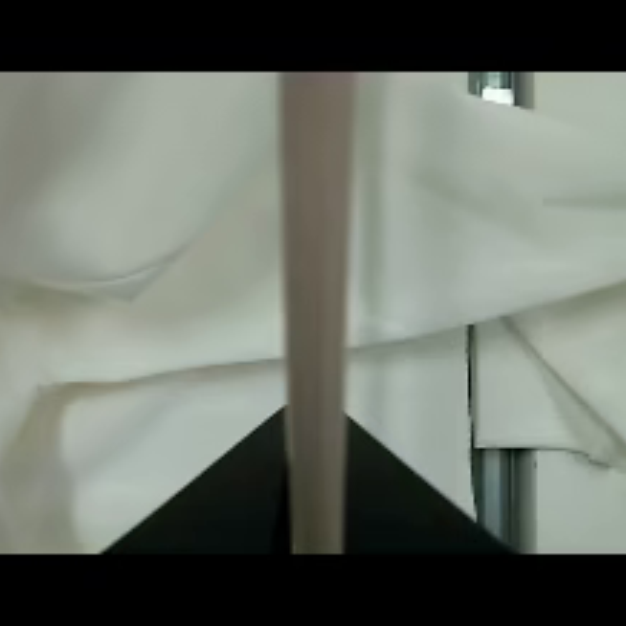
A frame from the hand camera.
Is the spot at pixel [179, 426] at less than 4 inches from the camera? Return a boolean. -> false
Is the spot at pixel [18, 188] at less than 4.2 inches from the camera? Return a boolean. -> false
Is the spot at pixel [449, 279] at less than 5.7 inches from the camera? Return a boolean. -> false
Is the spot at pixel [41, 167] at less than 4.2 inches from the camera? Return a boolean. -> false
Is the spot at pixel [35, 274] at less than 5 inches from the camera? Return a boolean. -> false
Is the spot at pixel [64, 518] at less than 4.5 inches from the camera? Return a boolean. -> false
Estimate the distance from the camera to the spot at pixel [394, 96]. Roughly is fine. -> The depth is 11 inches.
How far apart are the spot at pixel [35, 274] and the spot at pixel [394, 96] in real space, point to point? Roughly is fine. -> Estimated: 6 inches.
